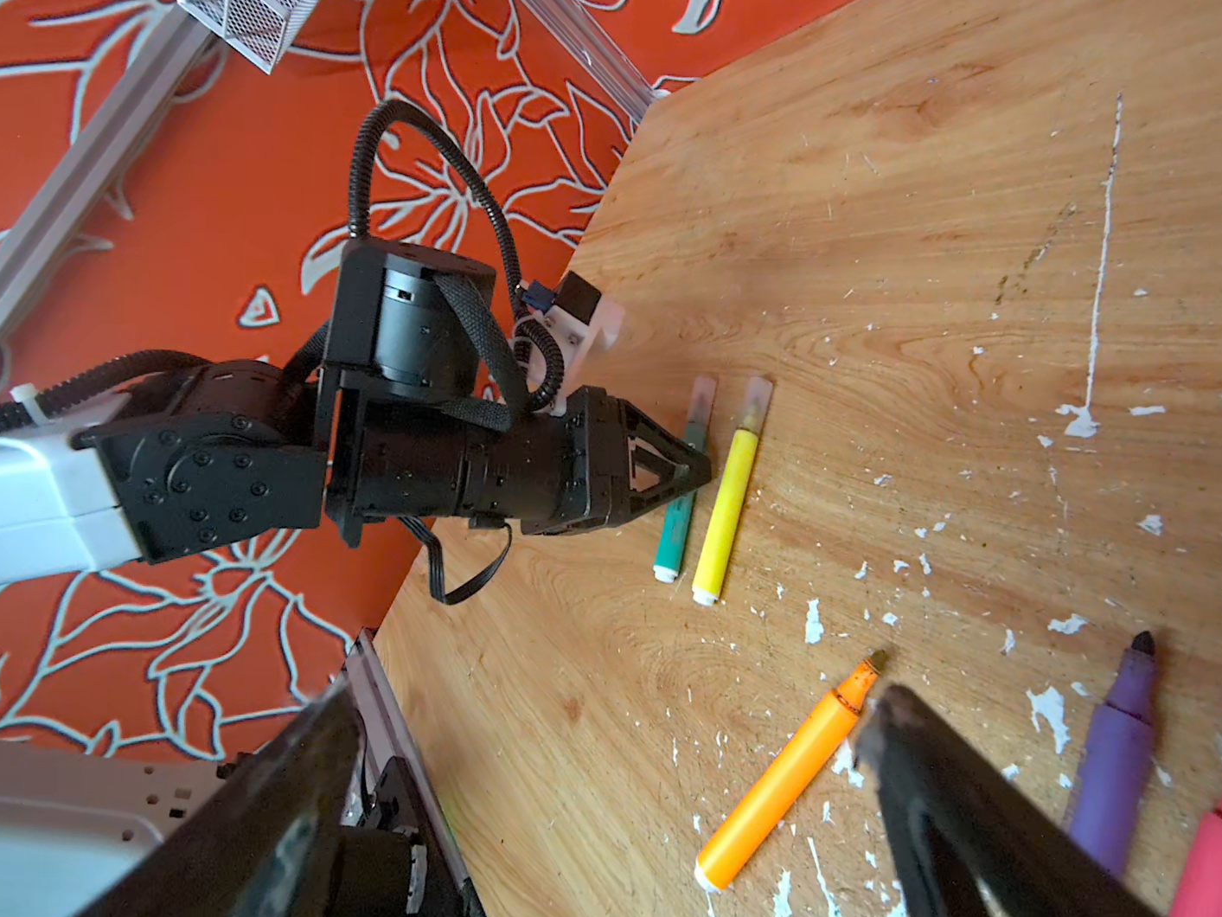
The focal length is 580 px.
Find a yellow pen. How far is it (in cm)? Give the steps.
Position in the image: (745, 442)
Endpoints: (702, 603), (761, 377)
Size in pixels = sqrt((761 - 702)^2 + (603 - 377)^2) = 234 px
Real size: about 13.5 cm
Depth = focal length * real size / size in pixels = 580 * 13.5 / 234 = 33.5 cm
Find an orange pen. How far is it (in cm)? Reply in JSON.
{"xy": [832, 720], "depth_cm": 24.5}
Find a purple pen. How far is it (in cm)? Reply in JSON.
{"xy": [1114, 774], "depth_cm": 17.7}
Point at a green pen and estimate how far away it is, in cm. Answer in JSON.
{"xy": [670, 554], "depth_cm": 36.0}
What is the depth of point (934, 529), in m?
0.26
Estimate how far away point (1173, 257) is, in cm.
24.3
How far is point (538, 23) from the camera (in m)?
0.74
